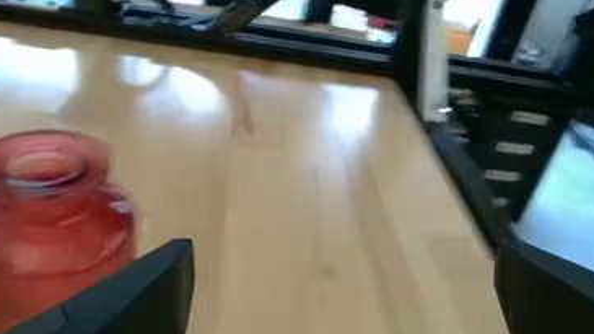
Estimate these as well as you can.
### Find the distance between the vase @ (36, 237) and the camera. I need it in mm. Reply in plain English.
Seen from the camera, the vase @ (36, 237) lies at a depth of 153 mm.

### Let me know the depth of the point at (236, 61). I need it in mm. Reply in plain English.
The point at (236, 61) lies at roughly 586 mm from the camera.

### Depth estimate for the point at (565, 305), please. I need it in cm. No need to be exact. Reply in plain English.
The point at (565, 305) has a depth from the camera of 8 cm.

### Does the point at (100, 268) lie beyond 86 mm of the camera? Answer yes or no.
yes

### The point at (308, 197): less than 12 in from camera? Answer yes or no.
no

